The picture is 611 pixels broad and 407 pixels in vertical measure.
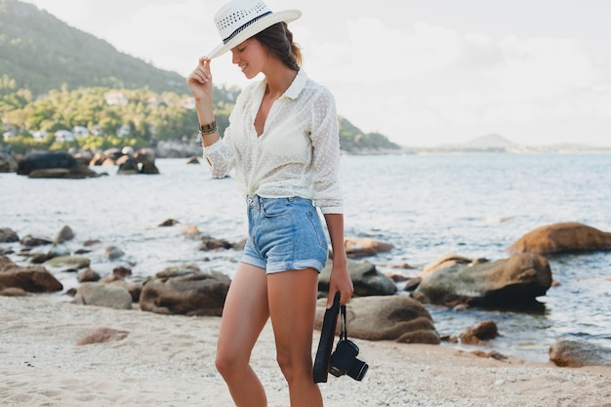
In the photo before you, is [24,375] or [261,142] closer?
[261,142]

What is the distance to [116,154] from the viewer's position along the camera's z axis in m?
73.6

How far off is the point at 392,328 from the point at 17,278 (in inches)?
255

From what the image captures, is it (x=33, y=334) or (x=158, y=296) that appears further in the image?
(x=158, y=296)

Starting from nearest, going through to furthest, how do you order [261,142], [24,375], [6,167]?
[261,142]
[24,375]
[6,167]

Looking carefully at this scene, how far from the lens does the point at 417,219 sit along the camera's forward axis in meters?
26.2

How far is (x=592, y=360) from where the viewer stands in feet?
26.5

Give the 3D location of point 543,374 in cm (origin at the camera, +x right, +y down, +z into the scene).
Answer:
(231, 166, 666)

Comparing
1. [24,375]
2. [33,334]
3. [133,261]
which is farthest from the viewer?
[133,261]

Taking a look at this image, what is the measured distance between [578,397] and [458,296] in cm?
563

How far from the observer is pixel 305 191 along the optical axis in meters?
3.09

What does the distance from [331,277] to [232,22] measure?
1.25 meters

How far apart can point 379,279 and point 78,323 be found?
17.7 feet

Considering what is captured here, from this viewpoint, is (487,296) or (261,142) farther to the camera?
(487,296)

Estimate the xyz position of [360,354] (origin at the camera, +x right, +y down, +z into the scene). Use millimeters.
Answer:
(638, 1749, 7930)

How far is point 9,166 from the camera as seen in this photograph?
5712 centimetres

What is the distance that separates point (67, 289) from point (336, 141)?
33.1 ft

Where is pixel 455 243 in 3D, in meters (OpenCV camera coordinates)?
(4.25, 1.14, 19.45)

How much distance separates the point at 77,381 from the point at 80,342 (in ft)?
7.80

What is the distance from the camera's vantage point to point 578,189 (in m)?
44.8

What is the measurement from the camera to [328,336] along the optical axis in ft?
10.1

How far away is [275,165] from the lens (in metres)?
3.08

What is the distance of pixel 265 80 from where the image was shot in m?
3.33
